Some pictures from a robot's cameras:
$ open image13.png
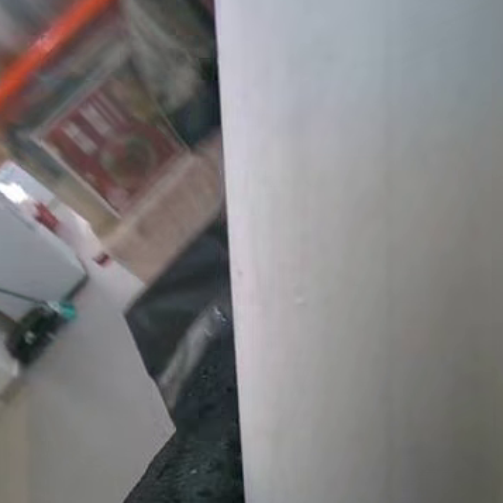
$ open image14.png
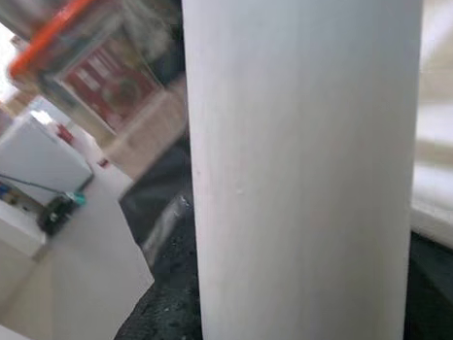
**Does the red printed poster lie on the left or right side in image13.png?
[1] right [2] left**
[2]

